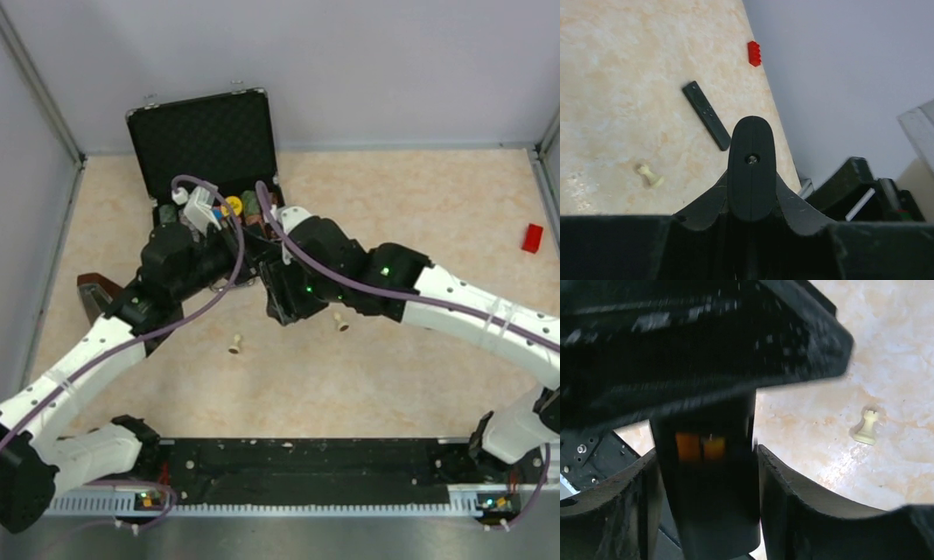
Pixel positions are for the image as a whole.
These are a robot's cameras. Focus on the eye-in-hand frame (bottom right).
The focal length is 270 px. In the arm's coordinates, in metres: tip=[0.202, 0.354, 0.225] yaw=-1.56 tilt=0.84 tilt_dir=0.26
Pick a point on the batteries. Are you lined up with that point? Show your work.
Batteries: at (701, 447)
Where the gripper would land, going straight down: (710, 448)
Gap right in the image ≈ 0.010 m (as if seen from straight overhead; perspective puts the point's pixel left of the landing spot)
Gap up in the image ≈ 0.010 m
Image right, in the arm's axes = (cos(yaw), sin(yaw)) = (cos(-1.56), sin(-1.56)) = (0.011, -1.000)
Image up, in the arm's axes = (-sin(yaw), cos(yaw)) = (1.000, 0.011)
Move = gap right * image right + gap up * image up = 0.010 * (0.011, -1.000) + 0.010 * (1.000, 0.011) = (0.010, -0.010) m
Target = tip + move = (0.202, 0.354) + (0.010, -0.010) = (0.212, 0.344) m
Distance to move = sqrt(0.010^2 + (-0.010)^2) = 0.014 m
Lined up (within 0.02 m)? 0.014 < 0.02, so yes
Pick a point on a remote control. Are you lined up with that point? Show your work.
Remote control: at (712, 522)
Where the gripper would land, going straight down: (710, 448)
Gap right in the image ≈ 0.010 m
Gap up in the image ≈ -0.026 m
Image right, in the arm's axes = (cos(yaw), sin(yaw)) = (cos(-1.56), sin(-1.56)) = (0.011, -1.000)
Image up, in the arm's axes = (-sin(yaw), cos(yaw)) = (1.000, 0.011)
Move = gap right * image right + gap up * image up = 0.010 * (0.011, -1.000) + (-0.026) * (1.000, 0.011) = (-0.026, -0.010) m
Target = tip + move = (0.202, 0.354) + (-0.026, -0.010) = (0.176, 0.344) m
Distance to move = sqrt((-0.026)^2 + (-0.010)^2) = 0.028 m
Lined up (within 0.02 m)? 0.028 >= 0.02, so no
